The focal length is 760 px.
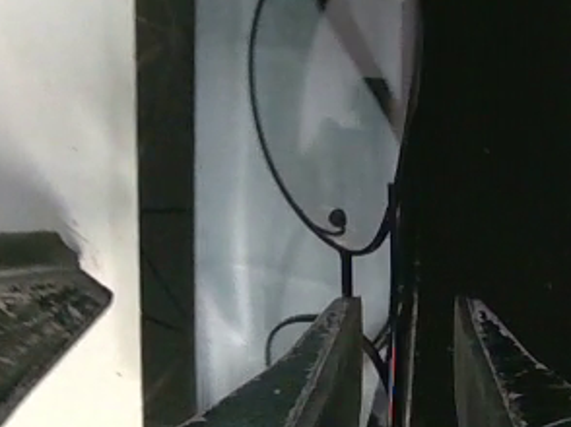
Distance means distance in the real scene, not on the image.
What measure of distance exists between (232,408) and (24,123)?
14.7cm

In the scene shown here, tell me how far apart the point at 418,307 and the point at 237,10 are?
0.082 metres

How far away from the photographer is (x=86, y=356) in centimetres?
23.3

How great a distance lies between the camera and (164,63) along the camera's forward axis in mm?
160

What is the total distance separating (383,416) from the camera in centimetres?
19.2

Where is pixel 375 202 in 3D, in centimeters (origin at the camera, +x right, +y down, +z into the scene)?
(2.2, -0.3, 18.0)

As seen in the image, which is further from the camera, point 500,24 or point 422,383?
point 422,383

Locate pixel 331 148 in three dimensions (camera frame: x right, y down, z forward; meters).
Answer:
(0.011, -0.015, 0.181)

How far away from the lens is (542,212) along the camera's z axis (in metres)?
0.162

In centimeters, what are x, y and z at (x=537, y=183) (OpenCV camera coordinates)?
(5.5, -0.7, 16.1)

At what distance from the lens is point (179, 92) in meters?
0.160

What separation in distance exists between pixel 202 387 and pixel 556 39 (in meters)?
0.114

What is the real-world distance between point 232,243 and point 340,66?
5.6cm

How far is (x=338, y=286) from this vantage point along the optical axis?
7.55 inches

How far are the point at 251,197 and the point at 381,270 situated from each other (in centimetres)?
3.8

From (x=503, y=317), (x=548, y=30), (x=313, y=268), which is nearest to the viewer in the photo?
(x=548, y=30)

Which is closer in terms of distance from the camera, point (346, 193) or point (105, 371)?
point (346, 193)

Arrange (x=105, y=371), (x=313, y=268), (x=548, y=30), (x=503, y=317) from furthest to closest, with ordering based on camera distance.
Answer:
(x=105, y=371), (x=313, y=268), (x=503, y=317), (x=548, y=30)

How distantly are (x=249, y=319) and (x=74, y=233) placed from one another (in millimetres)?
56

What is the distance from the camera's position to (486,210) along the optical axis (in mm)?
167

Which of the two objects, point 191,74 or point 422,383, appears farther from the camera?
point 422,383

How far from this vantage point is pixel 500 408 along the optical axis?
86mm

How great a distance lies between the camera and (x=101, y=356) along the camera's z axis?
23.1 cm
